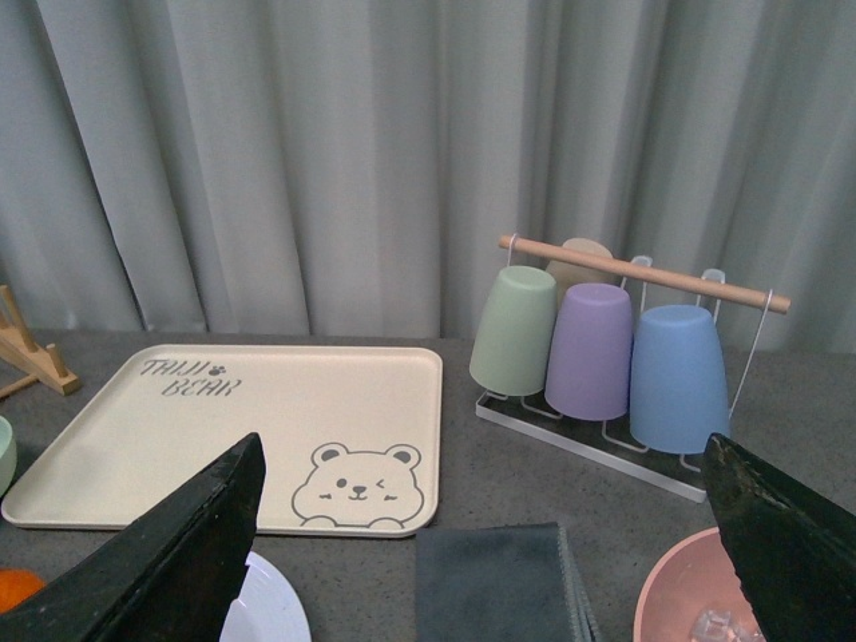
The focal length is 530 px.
Which direction, left or right, aligns the end effector with the cup rack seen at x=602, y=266?
=> right
Give the along-axis distance from the fingertip plane to the cup rack. Measure in millimeters.
=> 377mm
Tell me how far the end effector's fingertips are from the plate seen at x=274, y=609. Measure in millimeters.
=> 318mm
